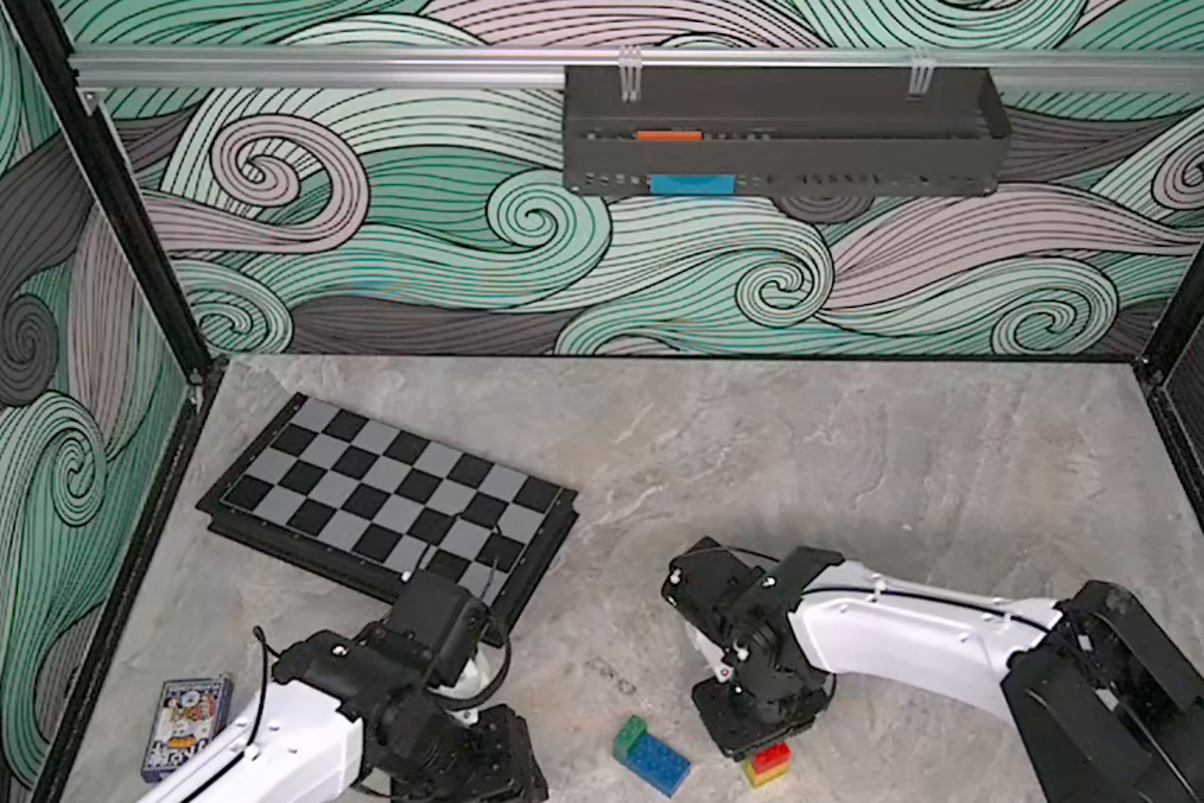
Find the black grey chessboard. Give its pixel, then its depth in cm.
(408, 520), 103.5 cm
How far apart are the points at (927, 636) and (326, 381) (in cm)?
85.4
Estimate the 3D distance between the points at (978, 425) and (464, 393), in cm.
60.7
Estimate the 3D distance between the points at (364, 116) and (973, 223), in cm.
67.0
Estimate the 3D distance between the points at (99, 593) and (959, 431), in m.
0.962
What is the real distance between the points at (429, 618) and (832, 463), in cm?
59.9
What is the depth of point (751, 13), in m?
0.946
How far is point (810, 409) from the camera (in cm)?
119.5
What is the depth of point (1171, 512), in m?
1.095
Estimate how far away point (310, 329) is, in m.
1.244
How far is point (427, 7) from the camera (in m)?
0.947
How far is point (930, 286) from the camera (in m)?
1.204
